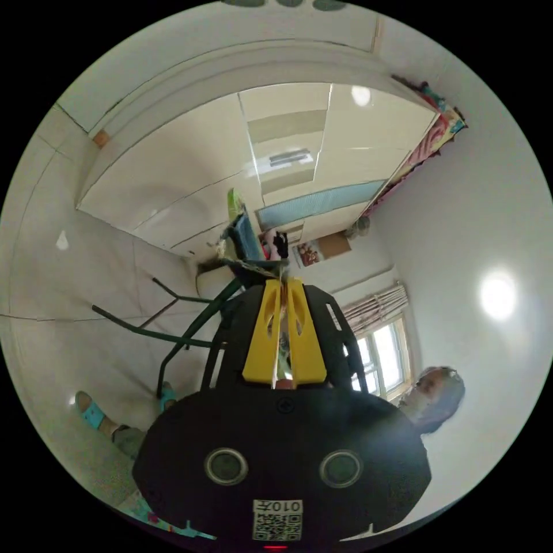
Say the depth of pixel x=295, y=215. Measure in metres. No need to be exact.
1.84

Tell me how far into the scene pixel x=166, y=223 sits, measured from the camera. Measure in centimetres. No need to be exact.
103

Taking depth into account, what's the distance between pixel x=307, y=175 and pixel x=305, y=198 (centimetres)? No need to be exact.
37

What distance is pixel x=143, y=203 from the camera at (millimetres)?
738

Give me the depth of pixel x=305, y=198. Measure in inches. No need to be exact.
60

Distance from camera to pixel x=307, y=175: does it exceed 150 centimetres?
No

